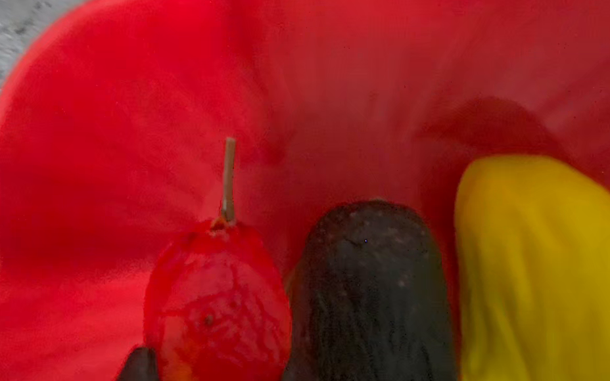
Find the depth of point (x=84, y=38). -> The depth is 10.1 cm.
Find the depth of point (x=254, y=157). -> The depth is 15.5 cm.
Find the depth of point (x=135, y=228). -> The depth is 13.6 cm.
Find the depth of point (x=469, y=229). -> The depth is 15.0 cm.
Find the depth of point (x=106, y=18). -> The depth is 10.1 cm.
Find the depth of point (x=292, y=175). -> The depth is 16.0 cm.
